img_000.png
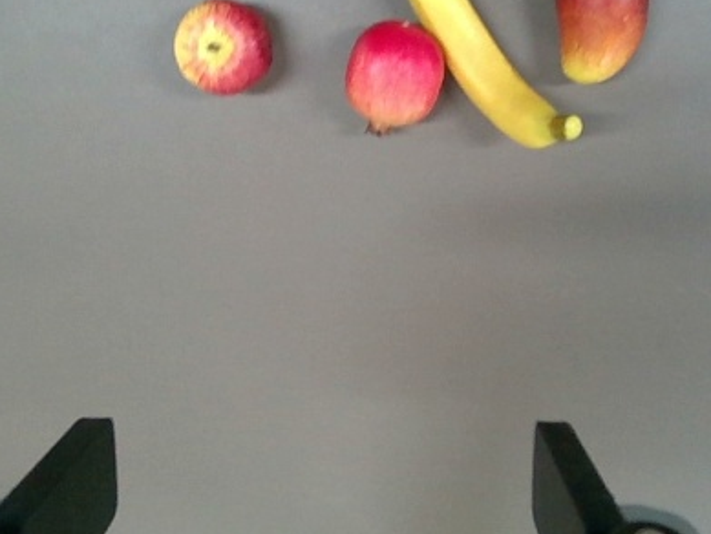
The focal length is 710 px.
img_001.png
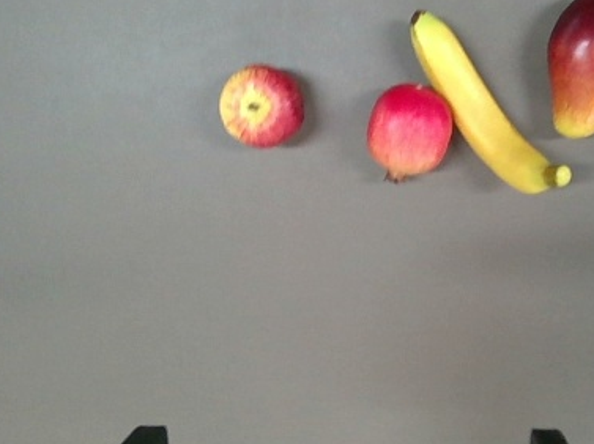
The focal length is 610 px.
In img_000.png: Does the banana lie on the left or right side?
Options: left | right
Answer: right
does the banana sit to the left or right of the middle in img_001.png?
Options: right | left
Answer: right
